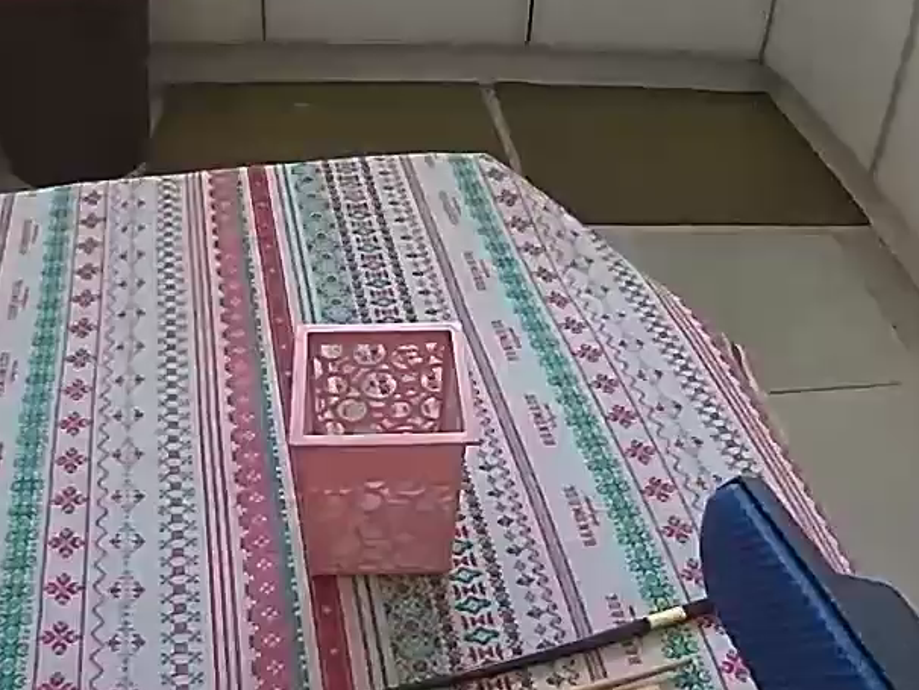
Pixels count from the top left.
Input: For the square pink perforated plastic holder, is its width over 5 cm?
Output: Yep
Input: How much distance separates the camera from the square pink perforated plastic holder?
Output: 37.4 cm
